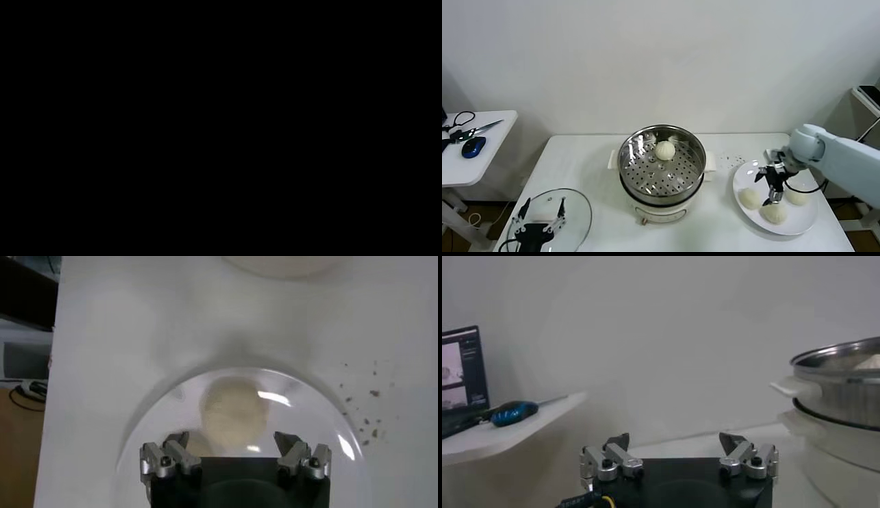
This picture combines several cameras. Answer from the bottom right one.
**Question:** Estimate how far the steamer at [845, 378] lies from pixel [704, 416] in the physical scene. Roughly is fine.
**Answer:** Approx. 43 cm

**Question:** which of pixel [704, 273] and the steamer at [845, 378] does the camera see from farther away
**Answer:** Pixel [704, 273]

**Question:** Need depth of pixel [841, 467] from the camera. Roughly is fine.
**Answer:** Approx. 30 cm

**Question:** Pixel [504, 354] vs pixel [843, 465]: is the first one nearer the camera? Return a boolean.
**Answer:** False

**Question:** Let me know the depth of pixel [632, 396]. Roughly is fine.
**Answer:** Approx. 68 cm

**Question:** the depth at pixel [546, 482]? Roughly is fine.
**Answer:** Approx. 76 cm

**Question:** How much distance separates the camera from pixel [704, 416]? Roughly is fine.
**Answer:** Approx. 67 cm

